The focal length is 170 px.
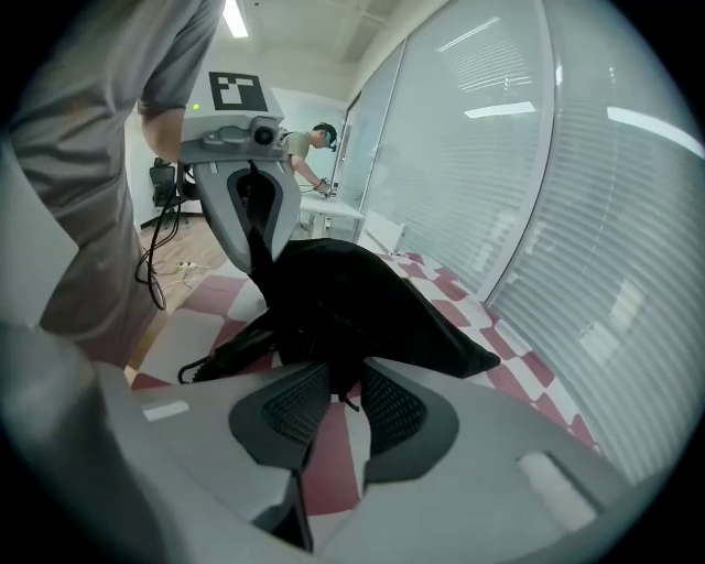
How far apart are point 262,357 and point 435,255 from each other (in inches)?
23.92

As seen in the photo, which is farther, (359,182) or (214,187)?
(359,182)

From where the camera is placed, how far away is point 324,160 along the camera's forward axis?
8.569 feet

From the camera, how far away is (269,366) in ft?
0.460

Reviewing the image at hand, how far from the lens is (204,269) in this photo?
1.311m

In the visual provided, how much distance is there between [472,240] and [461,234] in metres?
0.048

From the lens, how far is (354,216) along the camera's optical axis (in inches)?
42.32

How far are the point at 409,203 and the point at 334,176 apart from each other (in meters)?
2.585

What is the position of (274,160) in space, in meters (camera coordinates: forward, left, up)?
(0.136, 0.075, 0.116)

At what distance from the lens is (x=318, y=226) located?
1.204m

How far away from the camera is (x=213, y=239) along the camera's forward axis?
185.1 centimetres

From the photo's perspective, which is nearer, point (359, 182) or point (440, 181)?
point (440, 181)

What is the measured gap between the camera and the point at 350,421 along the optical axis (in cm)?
11.5

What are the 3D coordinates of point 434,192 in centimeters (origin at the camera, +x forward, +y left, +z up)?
(57.6, -32.9, 33.7)

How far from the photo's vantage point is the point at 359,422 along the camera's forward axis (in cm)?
11.5

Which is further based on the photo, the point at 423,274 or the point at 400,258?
the point at 400,258

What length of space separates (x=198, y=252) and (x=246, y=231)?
2200 mm
